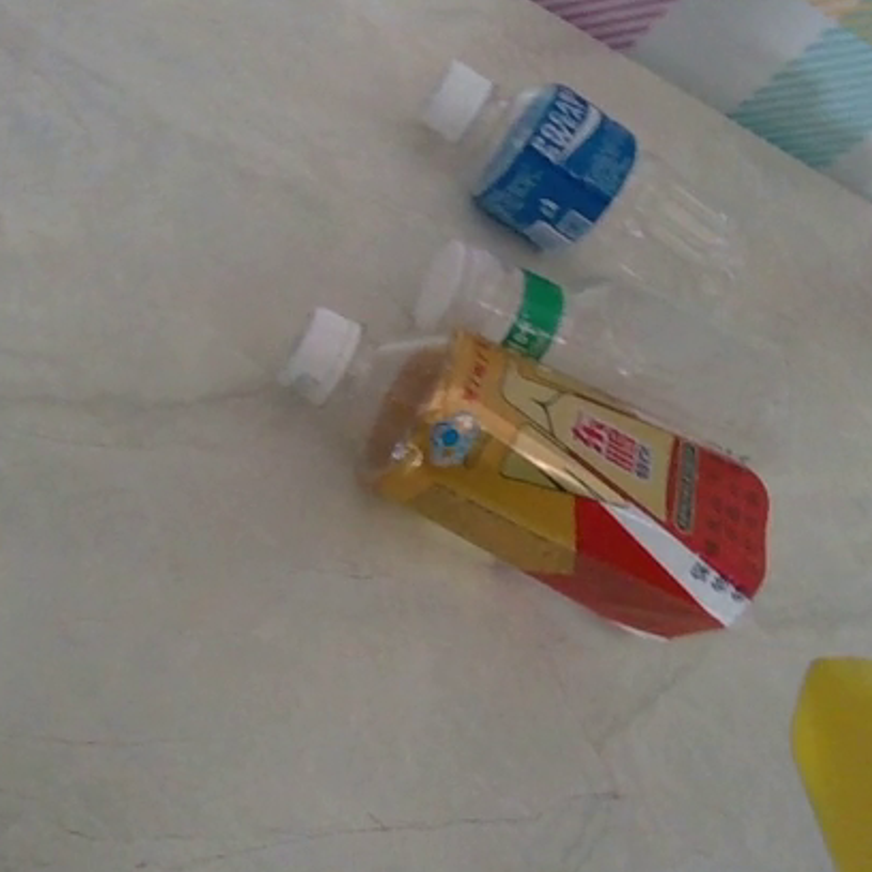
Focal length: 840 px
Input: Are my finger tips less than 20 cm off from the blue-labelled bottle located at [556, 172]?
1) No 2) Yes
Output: 1
